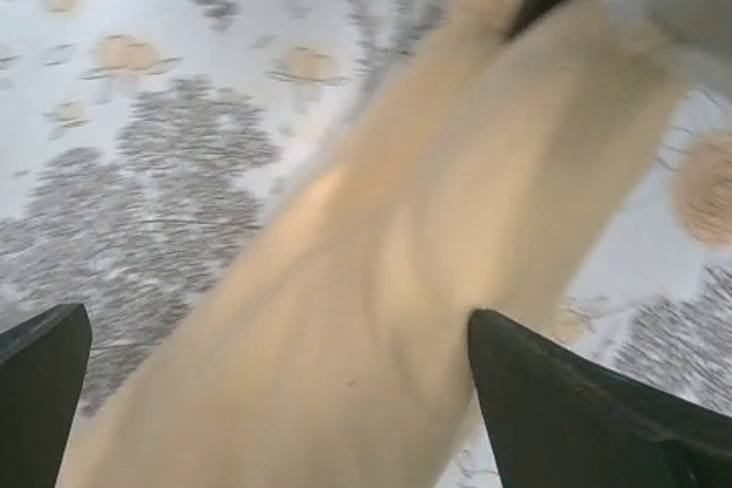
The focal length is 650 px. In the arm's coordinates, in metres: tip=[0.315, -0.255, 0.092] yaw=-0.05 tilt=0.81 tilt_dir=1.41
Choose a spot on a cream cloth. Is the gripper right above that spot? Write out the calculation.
Cream cloth: at (249, 473)
Going straight down, the gripper lands at: (267, 306)
Gap right in the image ≈ -0.005 m
Gap up in the image ≈ -0.040 m
Image right, in the arm's axes = (cos(yaw), sin(yaw)) = (cos(-0.05), sin(-0.05)) = (0.999, -0.050)
Image up, in the arm's axes = (-sin(yaw), cos(yaw)) = (0.050, 0.999)
Move = gap right * image right + gap up * image up = -0.005 * (0.999, -0.050) + (-0.040) * (0.050, 0.999) = (-0.007, -0.040) m
Target = tip + move = (0.315, -0.255) + (-0.007, -0.040) = (0.308, -0.295) m
Distance to move = sqrt((-0.007)^2 + (-0.040)^2) = 0.041 m
Lined up (within 0.02 m)? 0.041 >= 0.02, so no
